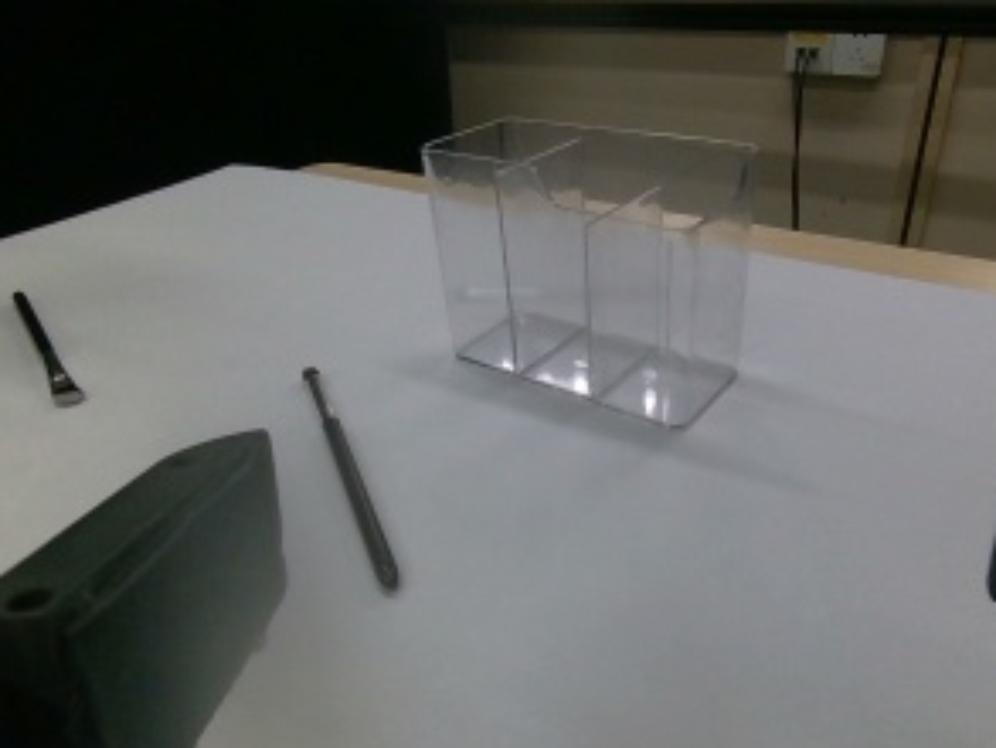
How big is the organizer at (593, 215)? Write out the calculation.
Real size ~ 13.2 cm
Edges: (439, 255), (743, 288)
Size in the image = sqrt((743 - 439)**2 + (288 - 255)**2) = 306 px
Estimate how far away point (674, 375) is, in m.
0.29
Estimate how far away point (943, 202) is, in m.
1.39
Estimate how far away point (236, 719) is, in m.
0.20
